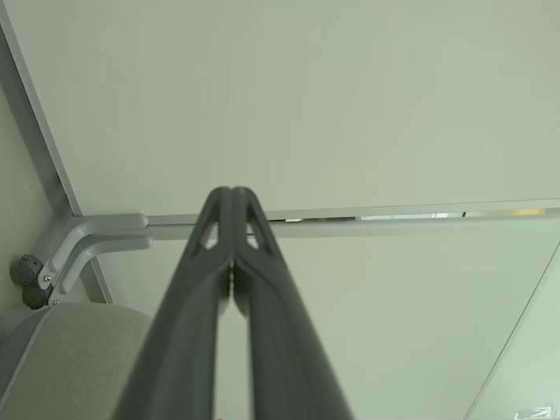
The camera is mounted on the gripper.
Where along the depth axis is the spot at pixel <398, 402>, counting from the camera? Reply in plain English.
Roughly 148.5cm from the viewpoint.
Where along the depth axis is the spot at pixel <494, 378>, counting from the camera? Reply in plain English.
Roughly 137.9cm from the viewpoint.
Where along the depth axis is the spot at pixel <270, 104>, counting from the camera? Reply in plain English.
Roughly 73.6cm from the viewpoint.
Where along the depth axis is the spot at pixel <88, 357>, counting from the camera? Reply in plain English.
Roughly 60.1cm from the viewpoint.
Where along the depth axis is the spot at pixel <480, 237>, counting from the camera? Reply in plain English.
Roughly 99.3cm from the viewpoint.
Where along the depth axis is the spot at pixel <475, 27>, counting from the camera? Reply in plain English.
Roughly 67.4cm from the viewpoint.
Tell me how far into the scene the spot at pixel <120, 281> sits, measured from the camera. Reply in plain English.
I'd say 101.0cm.
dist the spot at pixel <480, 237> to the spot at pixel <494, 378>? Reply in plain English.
approx 65.0cm
